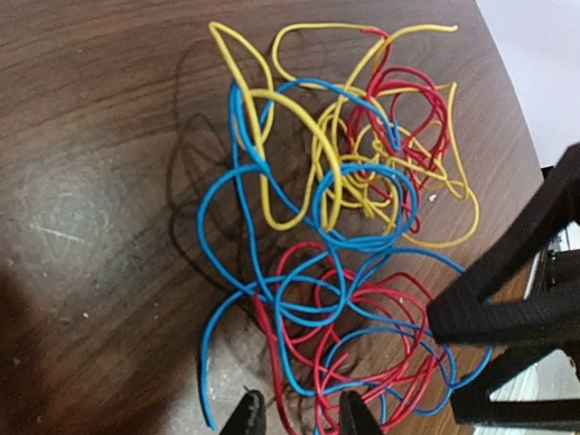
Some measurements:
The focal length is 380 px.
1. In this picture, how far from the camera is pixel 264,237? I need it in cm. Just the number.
14.3
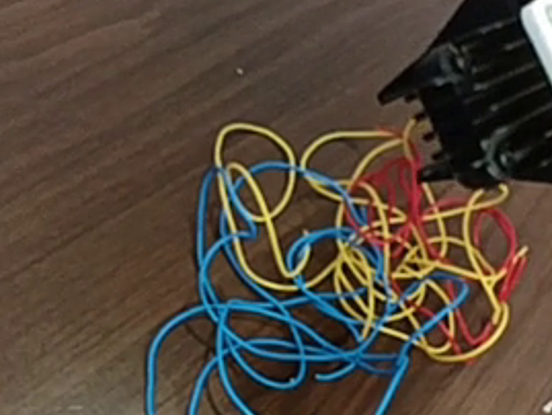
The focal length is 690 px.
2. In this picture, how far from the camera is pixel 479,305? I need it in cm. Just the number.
31.1
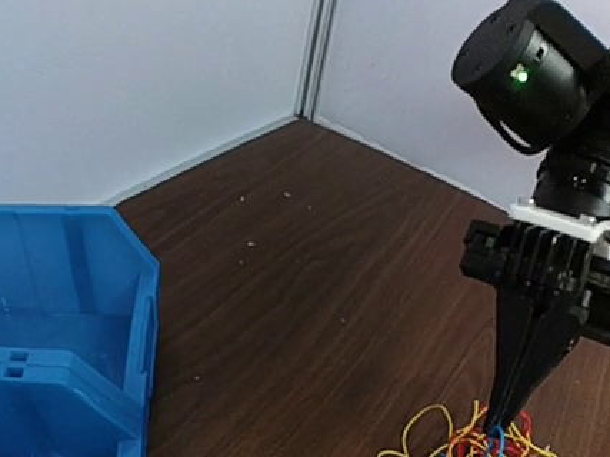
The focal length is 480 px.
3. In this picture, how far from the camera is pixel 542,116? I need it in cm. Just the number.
21.8
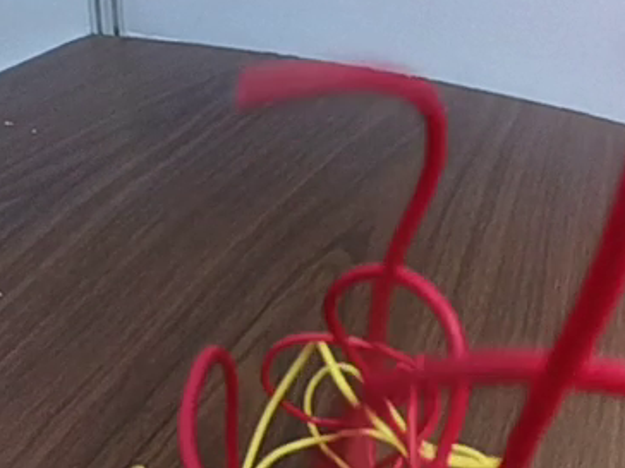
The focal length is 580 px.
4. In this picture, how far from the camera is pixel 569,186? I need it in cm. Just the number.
31.7
